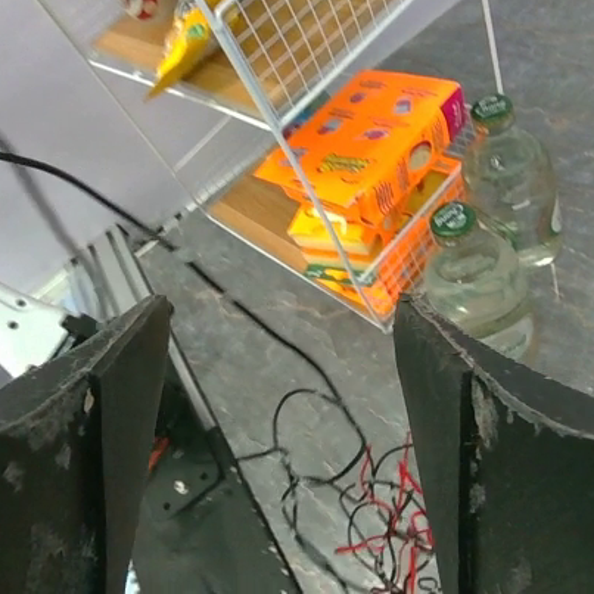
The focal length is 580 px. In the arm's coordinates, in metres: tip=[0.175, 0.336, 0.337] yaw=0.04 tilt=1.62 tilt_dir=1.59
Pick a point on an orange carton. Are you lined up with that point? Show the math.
Orange carton: pixel (367, 148)
Spot straight below the gripper: (489, 575)
Gap right in the picture ≈ -0.003 m
Gap up in the picture ≈ 0.260 m
Picture right, in the arm's axes = (cos(yaw), sin(yaw)) = (cos(0.04), sin(0.04)) = (0.999, 0.040)
Picture up, in the arm's axes = (-sin(yaw), cos(yaw)) = (-0.040, 0.999)
Move = gap right × picture right + gap up × picture up = -0.003 × (0.999, 0.040) + 0.260 × (-0.040, 0.999) = (-0.013, 0.260) m
New position = tip + move = (0.175, 0.336) + (-0.013, 0.260) = (0.162, 0.596) m
Length of the move = √((-0.013)² + 0.260²) = 0.260 m
Lined up (within 0.02 m)? 0.260 ≥ 0.02, so no
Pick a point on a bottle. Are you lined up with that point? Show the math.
Bottle: pixel (507, 173)
Spot straight below the gripper: (489, 575)
Gap right in the picture ≈ 0.087 m
Gap up in the picture ≈ 0.215 m
Picture right, in the arm's axes = (cos(yaw), sin(yaw)) = (cos(0.04), sin(0.04)) = (0.999, 0.040)
Picture up, in the arm's axes = (-sin(yaw), cos(yaw)) = (-0.040, 0.999)
Move = gap right × picture right + gap up × picture up = 0.087 × (0.999, 0.040) + 0.215 × (-0.040, 0.999) = (0.078, 0.218) m
New position = tip + move = (0.175, 0.336) + (0.078, 0.218) = (0.253, 0.554) m
Length of the move = √(0.078² + 0.218²) = 0.232 m
Lined up (within 0.02 m)? 0.232 ≥ 0.02, so no
